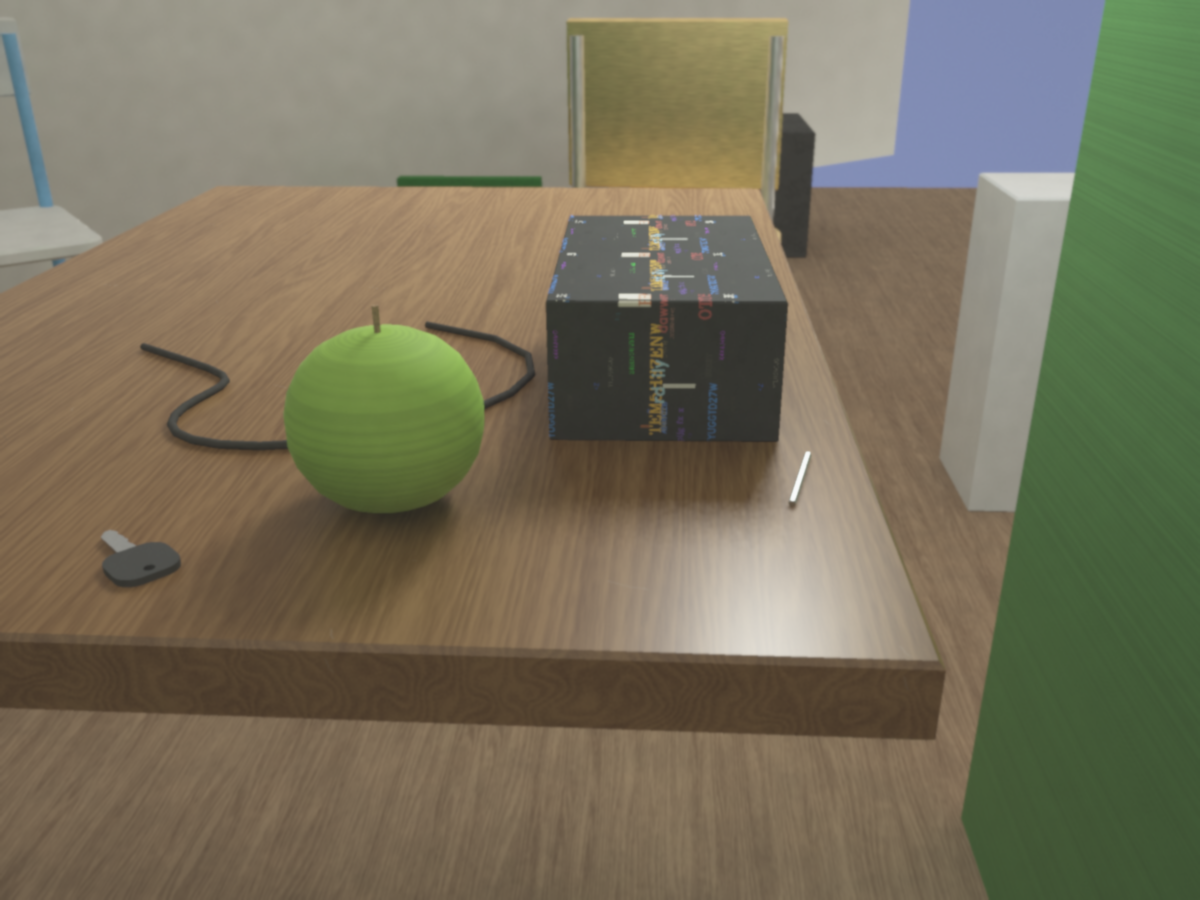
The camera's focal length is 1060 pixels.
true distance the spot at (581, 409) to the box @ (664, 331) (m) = 0.050
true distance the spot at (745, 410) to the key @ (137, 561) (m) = 0.247
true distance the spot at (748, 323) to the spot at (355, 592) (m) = 0.195
